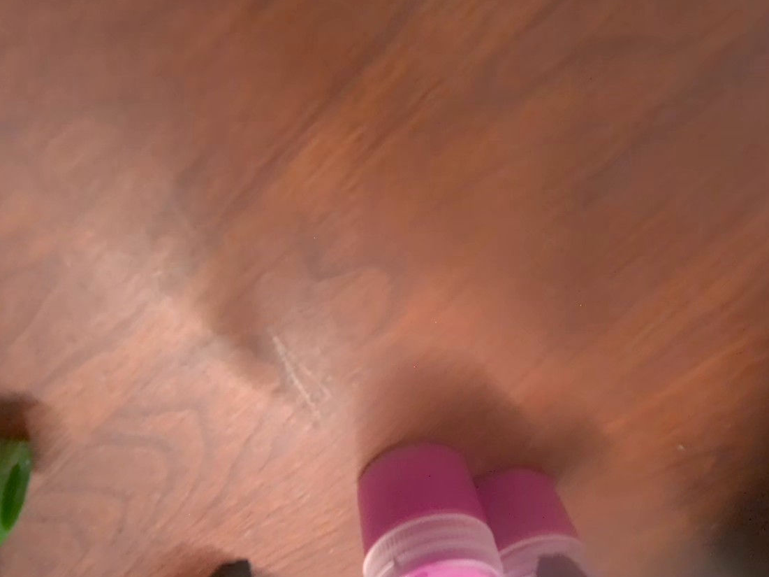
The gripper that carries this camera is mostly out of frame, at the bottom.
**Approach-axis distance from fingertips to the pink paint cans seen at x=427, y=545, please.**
About 1 cm.

